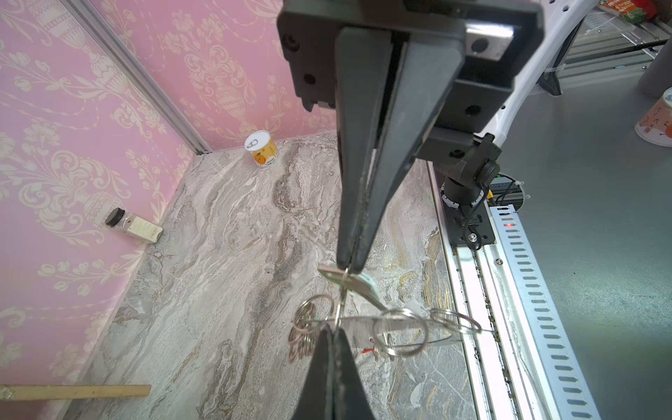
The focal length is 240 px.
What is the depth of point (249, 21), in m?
0.540
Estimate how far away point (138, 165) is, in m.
0.638
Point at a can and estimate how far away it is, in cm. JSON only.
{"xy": [260, 145], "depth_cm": 62.7}
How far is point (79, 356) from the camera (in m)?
0.489
